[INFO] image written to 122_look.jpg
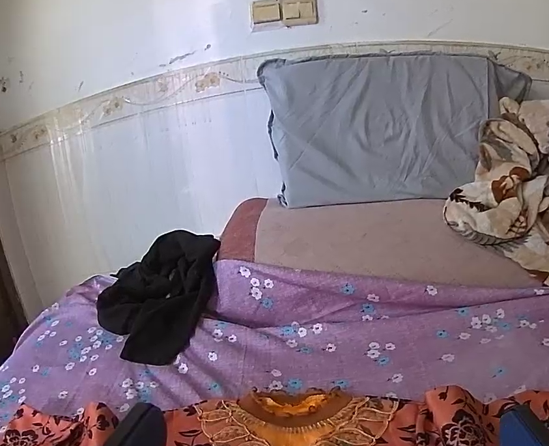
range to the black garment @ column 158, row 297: 81.4 centimetres.
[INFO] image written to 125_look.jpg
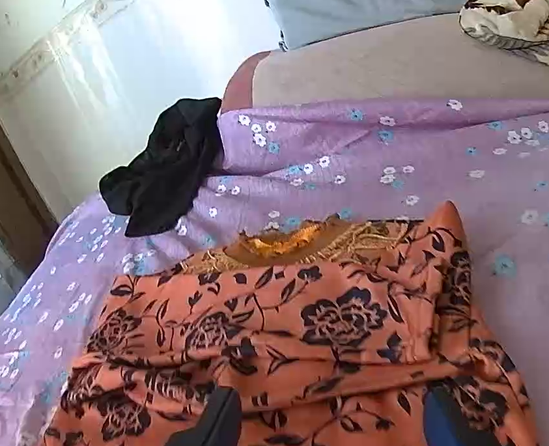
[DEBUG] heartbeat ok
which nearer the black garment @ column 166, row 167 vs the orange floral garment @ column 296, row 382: The orange floral garment.
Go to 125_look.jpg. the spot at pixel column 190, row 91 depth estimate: 103.0 centimetres.
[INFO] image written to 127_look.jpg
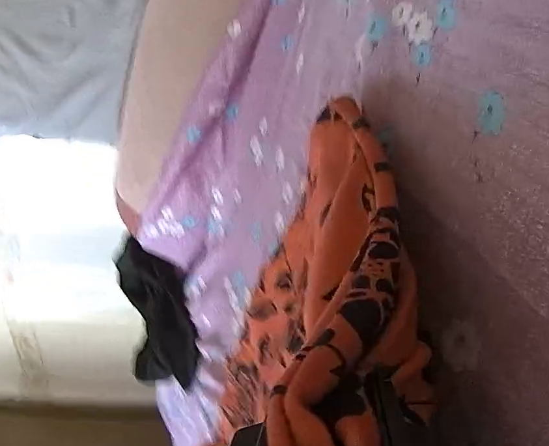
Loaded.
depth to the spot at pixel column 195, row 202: 64.1 centimetres.
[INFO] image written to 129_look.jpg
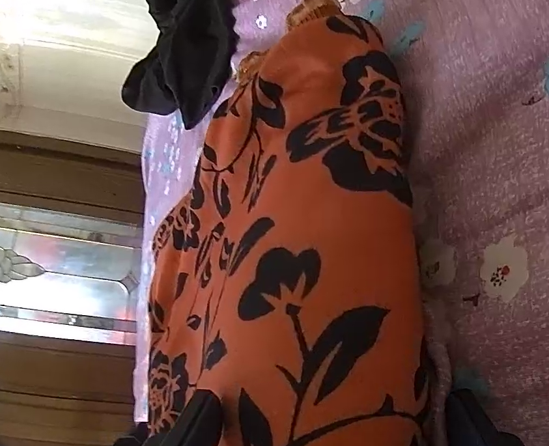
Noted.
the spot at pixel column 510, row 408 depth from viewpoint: 8.5 centimetres.
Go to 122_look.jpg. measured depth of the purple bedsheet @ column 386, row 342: 65.6 centimetres.
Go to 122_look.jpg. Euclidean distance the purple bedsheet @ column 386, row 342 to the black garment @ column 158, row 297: 47.5 centimetres.
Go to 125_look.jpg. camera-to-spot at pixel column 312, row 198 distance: 57.4 centimetres.
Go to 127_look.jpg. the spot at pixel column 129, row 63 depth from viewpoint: 64.9 centimetres.
